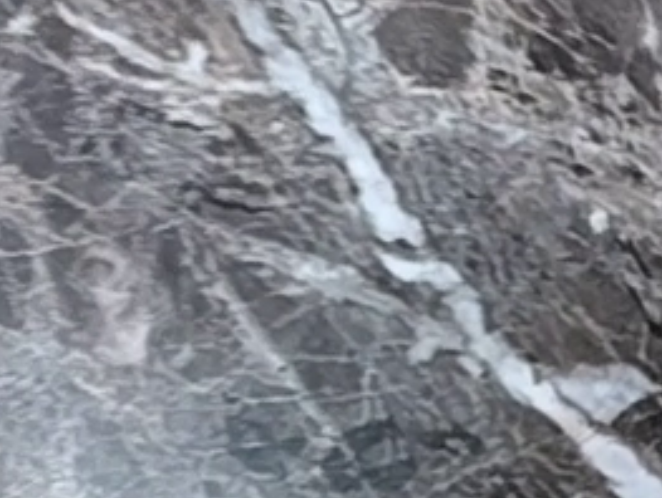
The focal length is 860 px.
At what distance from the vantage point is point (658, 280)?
11.5 centimetres

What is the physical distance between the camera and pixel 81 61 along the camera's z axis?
148mm

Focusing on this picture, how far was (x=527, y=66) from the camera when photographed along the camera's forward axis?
0.408 ft

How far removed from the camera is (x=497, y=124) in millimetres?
125

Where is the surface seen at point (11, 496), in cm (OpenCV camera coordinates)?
(-5.8, 4.3, 14.3)

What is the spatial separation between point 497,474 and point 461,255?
32 mm

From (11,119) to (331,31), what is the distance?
0.203 feet

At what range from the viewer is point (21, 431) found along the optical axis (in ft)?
0.471

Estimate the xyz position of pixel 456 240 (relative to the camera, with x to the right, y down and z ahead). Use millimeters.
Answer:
(18, -1, 125)

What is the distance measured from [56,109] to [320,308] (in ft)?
0.201

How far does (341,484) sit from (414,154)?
50mm

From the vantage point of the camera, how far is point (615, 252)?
118 mm

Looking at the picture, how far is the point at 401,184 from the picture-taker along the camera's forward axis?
0.128 m

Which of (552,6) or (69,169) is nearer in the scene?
(552,6)

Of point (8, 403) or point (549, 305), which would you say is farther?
point (8, 403)

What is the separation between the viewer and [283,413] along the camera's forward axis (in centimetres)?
13.0

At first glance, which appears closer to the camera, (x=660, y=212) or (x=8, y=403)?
(x=660, y=212)

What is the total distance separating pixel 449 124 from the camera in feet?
0.416

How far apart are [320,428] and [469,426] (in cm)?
2.2

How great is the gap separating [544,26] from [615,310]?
0.044 m

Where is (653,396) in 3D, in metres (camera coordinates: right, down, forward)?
(0.045, 0.021, 0.114)
